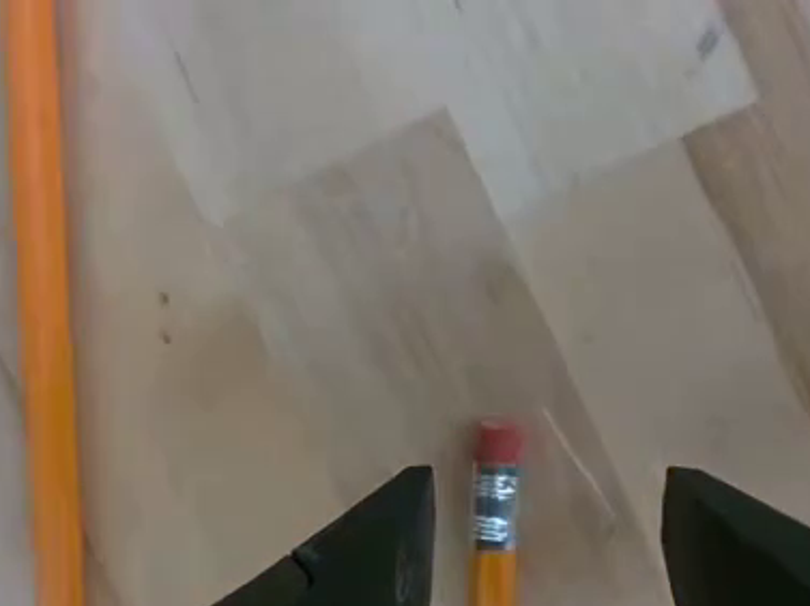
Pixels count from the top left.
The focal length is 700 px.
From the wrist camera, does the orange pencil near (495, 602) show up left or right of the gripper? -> Left.
